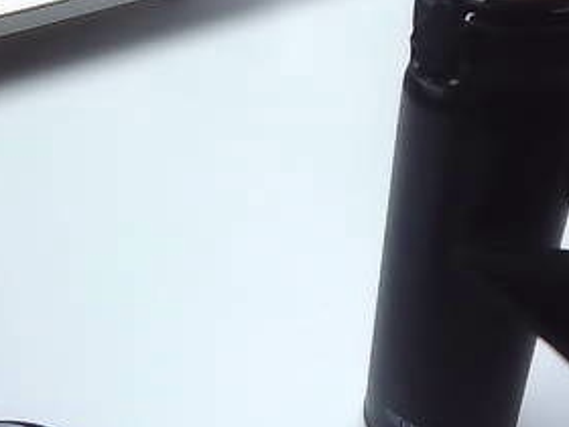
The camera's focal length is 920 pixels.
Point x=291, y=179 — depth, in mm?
564

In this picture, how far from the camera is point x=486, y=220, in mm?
310

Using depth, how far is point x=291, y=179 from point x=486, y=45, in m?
0.294

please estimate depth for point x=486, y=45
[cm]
27.7

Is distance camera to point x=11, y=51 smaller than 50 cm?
no

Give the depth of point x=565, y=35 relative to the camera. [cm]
27.4

